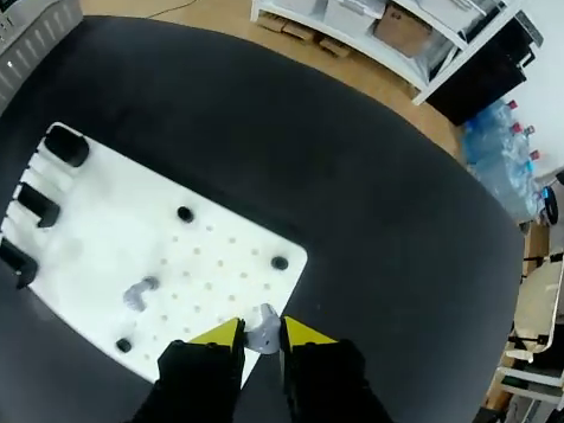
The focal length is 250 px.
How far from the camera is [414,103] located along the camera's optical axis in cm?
130.8

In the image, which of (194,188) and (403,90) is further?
(403,90)

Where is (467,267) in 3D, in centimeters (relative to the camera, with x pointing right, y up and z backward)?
(22.2, -6.1, -23.3)

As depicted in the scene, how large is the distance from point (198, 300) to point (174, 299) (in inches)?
0.74

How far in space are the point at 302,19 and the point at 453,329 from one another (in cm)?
153.3

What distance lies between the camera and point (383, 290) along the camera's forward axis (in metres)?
0.206

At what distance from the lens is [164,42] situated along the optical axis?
0.227 m

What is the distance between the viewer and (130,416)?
0.139 meters

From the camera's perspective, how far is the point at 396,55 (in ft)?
3.873

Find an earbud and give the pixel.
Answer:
[261, 331]

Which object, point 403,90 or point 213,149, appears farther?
point 403,90

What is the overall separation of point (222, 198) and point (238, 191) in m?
0.015

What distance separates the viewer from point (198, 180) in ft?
0.649

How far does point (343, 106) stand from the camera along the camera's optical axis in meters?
0.243

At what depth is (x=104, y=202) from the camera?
173 mm

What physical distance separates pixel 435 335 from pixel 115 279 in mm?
312

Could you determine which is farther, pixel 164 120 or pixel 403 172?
pixel 403 172

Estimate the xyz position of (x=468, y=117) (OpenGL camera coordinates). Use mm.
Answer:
(1218, 637, -1218)
